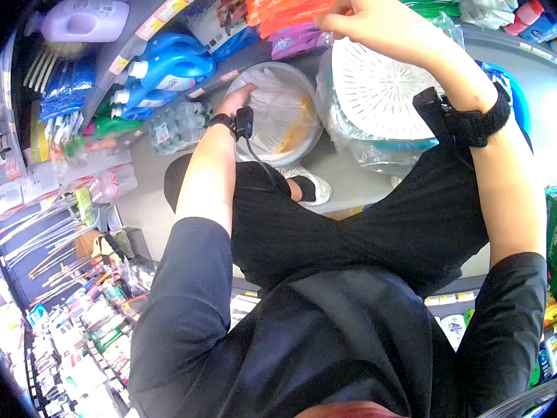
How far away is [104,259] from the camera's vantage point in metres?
1.51

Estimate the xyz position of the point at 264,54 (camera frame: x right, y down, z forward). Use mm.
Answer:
(-54, -507, 566)

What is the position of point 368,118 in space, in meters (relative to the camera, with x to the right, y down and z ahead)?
(0.189, -0.191, 0.393)

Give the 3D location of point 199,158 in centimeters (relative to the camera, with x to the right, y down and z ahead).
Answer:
(-13.1, -8.2, 32.9)

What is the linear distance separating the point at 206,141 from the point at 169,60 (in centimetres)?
43.4

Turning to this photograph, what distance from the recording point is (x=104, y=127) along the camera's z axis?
83.6 cm

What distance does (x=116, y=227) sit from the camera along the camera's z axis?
175.2 cm

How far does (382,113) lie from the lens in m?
0.39

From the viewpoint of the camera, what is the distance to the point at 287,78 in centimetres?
54.0

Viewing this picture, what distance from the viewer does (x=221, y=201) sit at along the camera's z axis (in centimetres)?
31.1

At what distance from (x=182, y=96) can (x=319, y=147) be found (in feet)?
1.96

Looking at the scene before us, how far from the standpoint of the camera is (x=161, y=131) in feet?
2.48

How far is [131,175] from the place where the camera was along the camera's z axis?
1376 millimetres

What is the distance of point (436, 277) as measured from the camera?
0.32 metres
